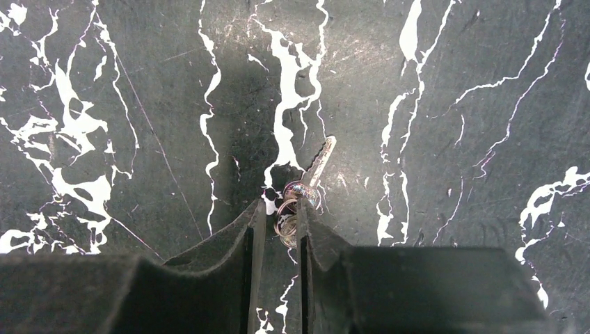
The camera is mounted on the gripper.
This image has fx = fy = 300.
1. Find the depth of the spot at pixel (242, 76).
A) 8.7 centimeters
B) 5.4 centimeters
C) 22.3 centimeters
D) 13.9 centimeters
D) 13.9 centimeters
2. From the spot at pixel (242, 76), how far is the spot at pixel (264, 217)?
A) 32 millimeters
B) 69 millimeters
B) 69 millimeters
